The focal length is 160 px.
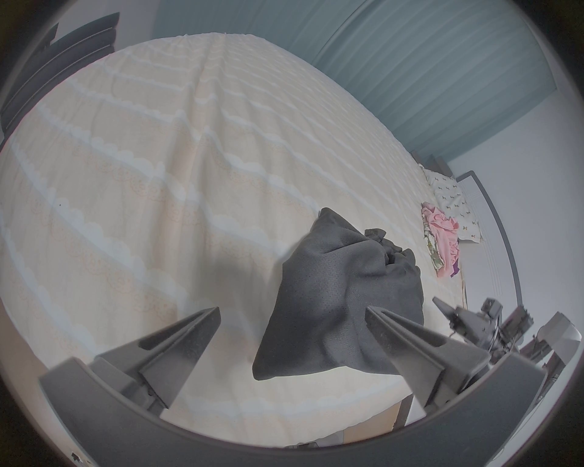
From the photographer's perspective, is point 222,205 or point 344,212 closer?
point 222,205

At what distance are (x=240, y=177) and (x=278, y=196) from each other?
48mm

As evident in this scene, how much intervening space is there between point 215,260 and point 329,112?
1.617ft

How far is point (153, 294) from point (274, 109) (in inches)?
12.79

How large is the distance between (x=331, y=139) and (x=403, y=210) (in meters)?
0.289

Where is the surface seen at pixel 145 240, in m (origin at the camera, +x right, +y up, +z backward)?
(-0.113, -0.006, -0.095)

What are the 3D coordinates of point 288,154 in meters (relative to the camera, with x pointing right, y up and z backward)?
(-0.003, 0.115, -0.216)

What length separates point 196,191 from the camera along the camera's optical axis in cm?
11.7

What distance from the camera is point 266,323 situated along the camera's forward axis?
12.4cm

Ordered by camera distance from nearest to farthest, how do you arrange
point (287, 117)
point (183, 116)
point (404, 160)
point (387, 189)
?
point (183, 116)
point (287, 117)
point (387, 189)
point (404, 160)

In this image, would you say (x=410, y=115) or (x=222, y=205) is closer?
(x=222, y=205)

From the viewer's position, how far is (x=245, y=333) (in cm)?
11.3

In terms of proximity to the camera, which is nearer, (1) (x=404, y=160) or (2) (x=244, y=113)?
(2) (x=244, y=113)

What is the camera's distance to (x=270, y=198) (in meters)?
0.173

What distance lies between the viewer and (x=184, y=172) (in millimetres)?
124

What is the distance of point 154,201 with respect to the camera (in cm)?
10.5

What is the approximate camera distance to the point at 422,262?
14.40 inches

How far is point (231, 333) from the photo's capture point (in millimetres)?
107

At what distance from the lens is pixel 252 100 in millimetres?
227

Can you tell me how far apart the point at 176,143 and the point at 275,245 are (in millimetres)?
151

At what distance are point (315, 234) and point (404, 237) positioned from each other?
1.009 ft

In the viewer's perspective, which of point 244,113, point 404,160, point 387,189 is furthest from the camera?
point 404,160

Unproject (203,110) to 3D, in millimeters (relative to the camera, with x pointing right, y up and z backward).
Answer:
(-116, 163, -159)
